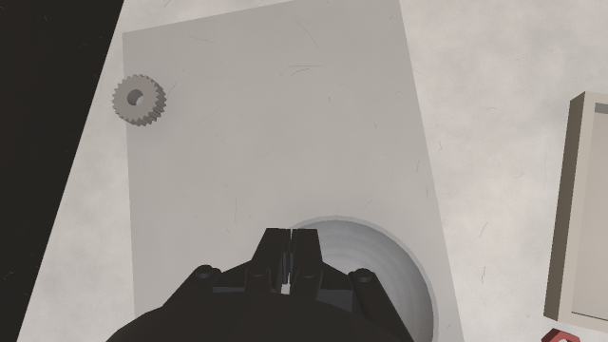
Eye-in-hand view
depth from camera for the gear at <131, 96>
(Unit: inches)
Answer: I'd estimate 12.7 in.
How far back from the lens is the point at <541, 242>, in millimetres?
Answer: It's roughly 274 mm from the lens.
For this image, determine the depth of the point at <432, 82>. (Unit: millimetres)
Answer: The camera is 303 mm from the point at <432, 82>.
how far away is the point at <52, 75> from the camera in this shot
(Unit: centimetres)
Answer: 63.1 cm.
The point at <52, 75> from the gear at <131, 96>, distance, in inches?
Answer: I'd say 16.3 in.
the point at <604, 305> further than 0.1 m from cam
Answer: yes
